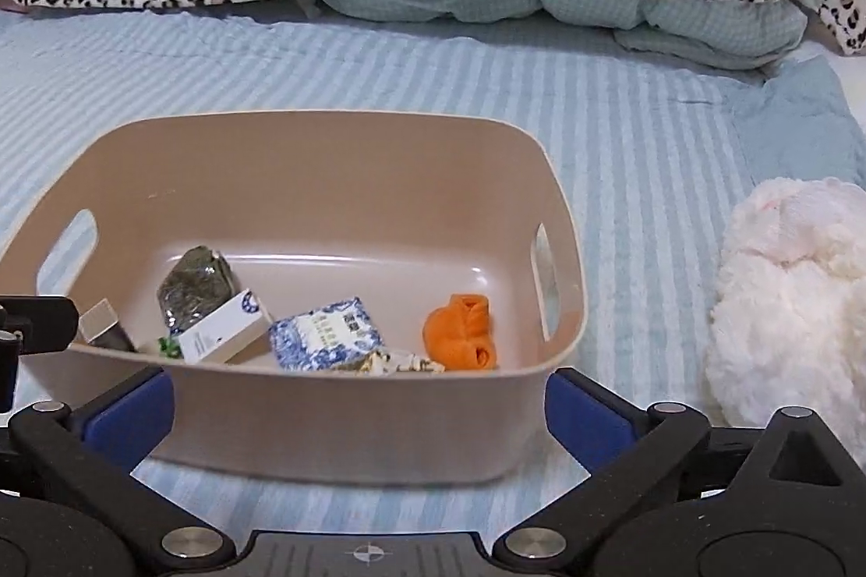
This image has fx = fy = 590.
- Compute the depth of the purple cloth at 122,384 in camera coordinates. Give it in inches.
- The camera can't see the purple cloth from here.
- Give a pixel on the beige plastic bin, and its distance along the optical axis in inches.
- 294,140, 14.7 inches
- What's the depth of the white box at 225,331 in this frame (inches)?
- ~13.4 inches.
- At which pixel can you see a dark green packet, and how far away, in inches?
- 196,284, 14.7 inches
